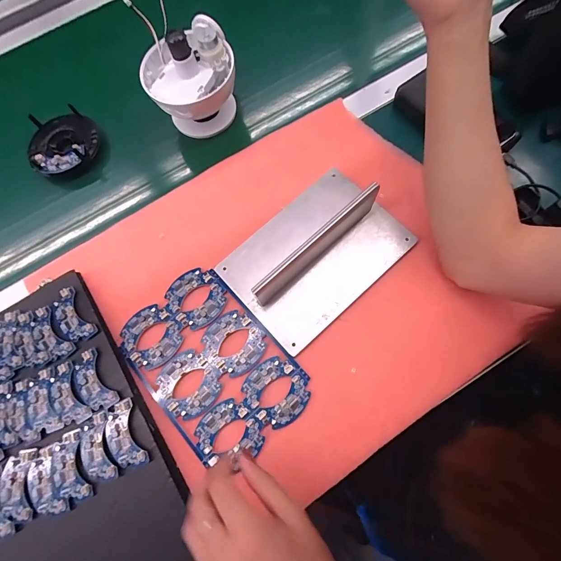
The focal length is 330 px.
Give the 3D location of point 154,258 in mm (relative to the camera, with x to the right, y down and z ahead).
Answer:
(-156, -27, 408)

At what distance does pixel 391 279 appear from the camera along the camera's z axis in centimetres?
37.5

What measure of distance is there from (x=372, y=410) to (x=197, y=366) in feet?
0.639

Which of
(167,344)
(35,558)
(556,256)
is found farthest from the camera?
(35,558)

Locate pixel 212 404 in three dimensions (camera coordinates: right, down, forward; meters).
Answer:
(-0.072, 0.132, 0.354)

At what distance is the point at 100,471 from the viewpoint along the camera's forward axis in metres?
0.321

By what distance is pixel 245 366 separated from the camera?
1.189ft

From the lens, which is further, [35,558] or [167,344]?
[35,558]

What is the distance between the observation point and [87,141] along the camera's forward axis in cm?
47.3

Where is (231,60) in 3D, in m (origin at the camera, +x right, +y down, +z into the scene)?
(-0.063, -0.281, 0.420)

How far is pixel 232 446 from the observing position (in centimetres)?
33.9

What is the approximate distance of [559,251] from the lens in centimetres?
28.2

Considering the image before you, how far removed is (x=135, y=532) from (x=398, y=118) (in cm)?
71.3

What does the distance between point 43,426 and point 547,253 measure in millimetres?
511

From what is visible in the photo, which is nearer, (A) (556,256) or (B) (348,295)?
(A) (556,256)

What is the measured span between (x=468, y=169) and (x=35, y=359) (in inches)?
19.33

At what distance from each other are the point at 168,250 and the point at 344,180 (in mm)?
240

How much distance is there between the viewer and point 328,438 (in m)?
0.344

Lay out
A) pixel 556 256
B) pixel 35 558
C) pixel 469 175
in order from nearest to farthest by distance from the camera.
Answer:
1. pixel 556 256
2. pixel 469 175
3. pixel 35 558

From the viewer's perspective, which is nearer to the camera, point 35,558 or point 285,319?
point 285,319

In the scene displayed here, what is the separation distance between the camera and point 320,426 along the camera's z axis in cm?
34.7

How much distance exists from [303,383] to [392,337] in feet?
0.357

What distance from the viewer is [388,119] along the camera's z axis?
44.8cm
